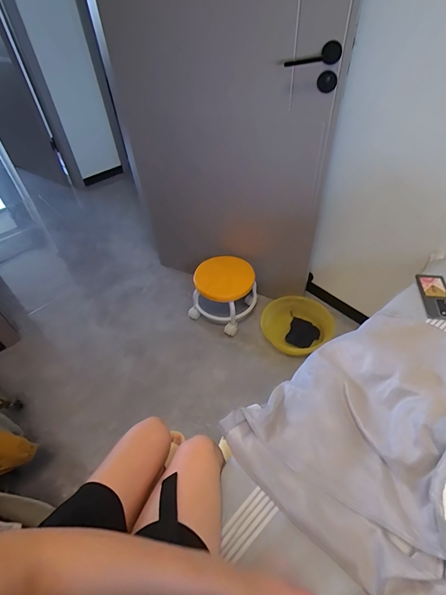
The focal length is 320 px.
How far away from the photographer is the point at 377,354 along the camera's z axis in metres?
0.696

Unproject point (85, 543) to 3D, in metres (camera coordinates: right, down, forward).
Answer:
(-0.153, 0.273, 0.352)

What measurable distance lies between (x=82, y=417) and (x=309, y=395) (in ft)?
3.041

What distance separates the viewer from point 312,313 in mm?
1384

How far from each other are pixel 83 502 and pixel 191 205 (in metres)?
1.447

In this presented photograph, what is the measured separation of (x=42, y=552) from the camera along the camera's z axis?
322 mm

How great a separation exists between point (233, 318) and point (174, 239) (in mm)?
608

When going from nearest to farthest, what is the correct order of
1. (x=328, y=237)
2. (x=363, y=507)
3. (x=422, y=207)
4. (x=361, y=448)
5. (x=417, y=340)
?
(x=363, y=507)
(x=361, y=448)
(x=417, y=340)
(x=422, y=207)
(x=328, y=237)

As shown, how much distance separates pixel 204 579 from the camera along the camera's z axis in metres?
0.372

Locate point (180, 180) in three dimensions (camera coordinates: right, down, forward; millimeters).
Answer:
(-220, -600, 1620)

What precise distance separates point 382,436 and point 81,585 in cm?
50.6

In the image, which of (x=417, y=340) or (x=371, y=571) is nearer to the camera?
(x=371, y=571)

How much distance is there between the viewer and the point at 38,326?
155.1 centimetres

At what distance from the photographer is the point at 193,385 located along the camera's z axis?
1261 millimetres

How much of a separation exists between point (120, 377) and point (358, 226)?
1.172 metres

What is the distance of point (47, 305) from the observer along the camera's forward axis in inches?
64.42

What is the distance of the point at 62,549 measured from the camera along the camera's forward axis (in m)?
0.336

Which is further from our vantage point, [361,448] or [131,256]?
[131,256]

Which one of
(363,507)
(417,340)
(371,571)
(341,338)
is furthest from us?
(341,338)

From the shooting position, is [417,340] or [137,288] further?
[137,288]

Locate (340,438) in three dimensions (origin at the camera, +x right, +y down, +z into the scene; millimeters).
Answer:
(225, 270, 607)

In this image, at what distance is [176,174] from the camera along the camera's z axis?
1.596 meters

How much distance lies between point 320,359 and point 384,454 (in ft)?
0.795
